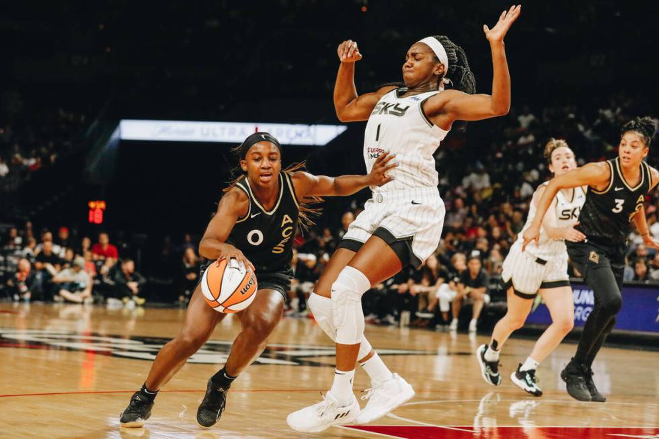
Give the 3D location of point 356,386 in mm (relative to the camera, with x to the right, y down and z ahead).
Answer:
(218, 1337, 7363)

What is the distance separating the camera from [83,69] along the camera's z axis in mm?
27141

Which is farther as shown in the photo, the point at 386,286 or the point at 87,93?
the point at 87,93

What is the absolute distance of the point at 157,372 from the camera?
16.5ft

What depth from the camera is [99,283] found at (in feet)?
61.5

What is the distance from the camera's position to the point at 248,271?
484cm

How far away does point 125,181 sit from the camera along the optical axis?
2444 centimetres

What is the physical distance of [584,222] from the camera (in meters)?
7.46

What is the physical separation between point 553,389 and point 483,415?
218 centimetres

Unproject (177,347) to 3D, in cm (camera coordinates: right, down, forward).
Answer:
(-82, 70, 498)

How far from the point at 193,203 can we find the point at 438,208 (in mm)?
19803

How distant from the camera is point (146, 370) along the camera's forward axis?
7734 millimetres

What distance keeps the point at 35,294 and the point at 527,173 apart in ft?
33.0

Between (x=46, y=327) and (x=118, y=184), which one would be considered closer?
(x=46, y=327)

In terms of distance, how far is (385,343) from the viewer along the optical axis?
39.3 ft

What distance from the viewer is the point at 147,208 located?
2458cm

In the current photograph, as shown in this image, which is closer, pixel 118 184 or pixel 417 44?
pixel 417 44

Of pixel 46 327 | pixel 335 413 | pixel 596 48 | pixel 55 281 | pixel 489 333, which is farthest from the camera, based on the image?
pixel 596 48

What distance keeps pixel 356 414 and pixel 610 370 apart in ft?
18.2

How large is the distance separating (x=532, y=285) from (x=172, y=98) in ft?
59.8

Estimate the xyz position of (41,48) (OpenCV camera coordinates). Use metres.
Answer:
(-8.84, -5.24, 28.16)

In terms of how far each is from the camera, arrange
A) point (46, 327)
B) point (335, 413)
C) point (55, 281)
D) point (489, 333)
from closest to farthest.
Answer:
point (335, 413) → point (46, 327) → point (489, 333) → point (55, 281)

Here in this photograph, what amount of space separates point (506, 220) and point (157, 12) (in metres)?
13.9
